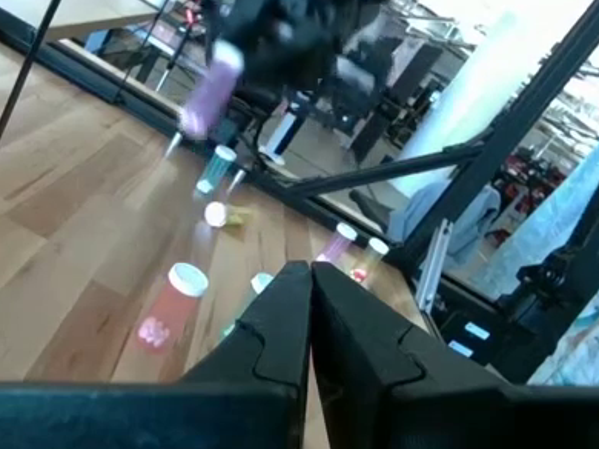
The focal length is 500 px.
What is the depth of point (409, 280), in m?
0.80
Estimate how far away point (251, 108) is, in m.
0.73
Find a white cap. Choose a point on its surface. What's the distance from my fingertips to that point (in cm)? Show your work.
Where the fingertips would meet: at (318, 286), depth ≈ 11.0 cm
White cap: at (188, 279), depth ≈ 33.1 cm
Ahead = object depth - fingertip depth = 33.1 - 11.0 = 22.1 cm
Right of the fingertips ≈ -6.6 cm
Down from the fingertips ≈ 3.4 cm
Total distance = sqrt(ahead^2 + right^2 + down^2) = sqrt(22.1^2 + (-6.6)^2 + 3.4^2) = 23.3 cm
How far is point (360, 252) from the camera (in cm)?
78.0
